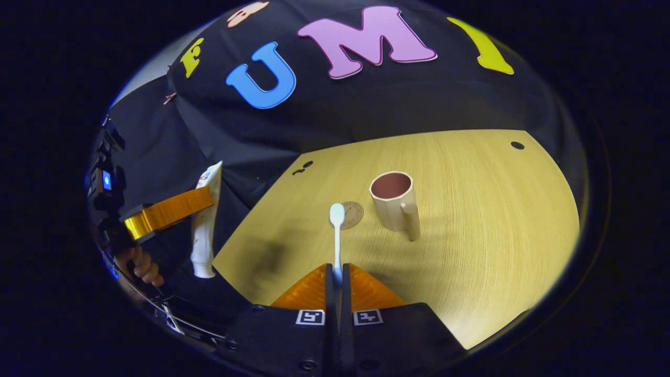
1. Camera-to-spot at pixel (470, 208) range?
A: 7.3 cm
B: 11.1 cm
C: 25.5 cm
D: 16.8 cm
C
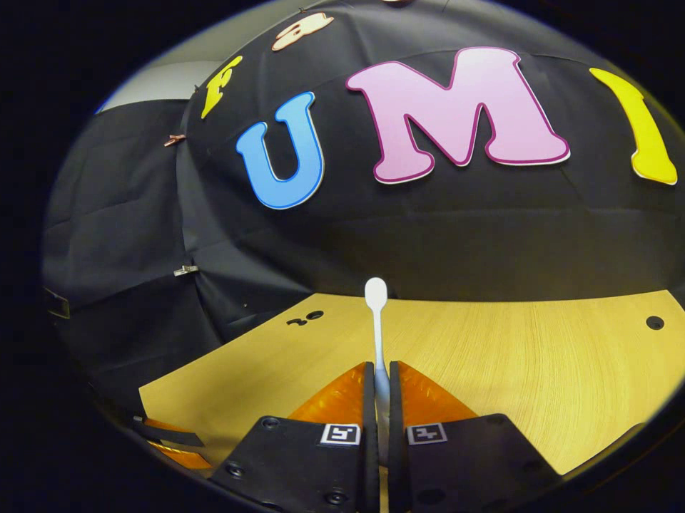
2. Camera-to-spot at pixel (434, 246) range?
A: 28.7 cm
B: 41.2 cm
B
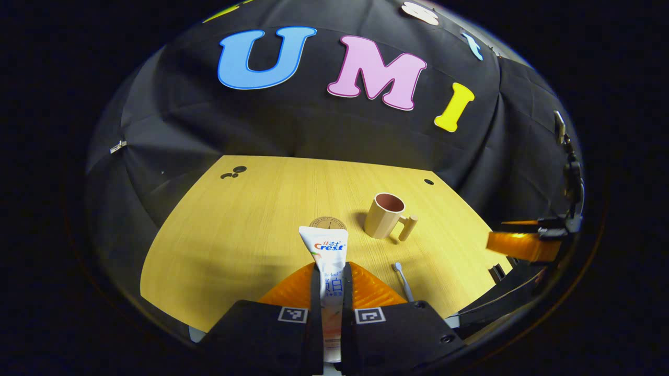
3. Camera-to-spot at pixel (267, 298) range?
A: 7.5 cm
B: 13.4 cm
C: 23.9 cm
A
